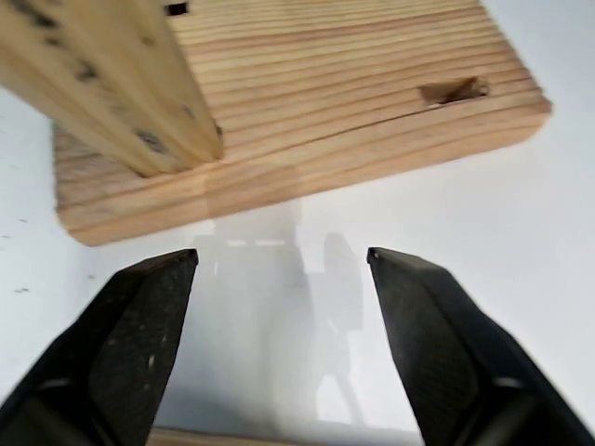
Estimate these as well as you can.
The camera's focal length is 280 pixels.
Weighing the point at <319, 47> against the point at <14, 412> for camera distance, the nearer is the point at <14, 412>.
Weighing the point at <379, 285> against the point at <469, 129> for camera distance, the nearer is the point at <379, 285>.
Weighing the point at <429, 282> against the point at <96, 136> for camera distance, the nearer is the point at <429, 282>.
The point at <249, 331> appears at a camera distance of 135mm.
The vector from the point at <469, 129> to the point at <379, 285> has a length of 110mm.
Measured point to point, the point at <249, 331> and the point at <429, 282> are 93mm apart.
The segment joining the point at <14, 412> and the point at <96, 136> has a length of 88mm.
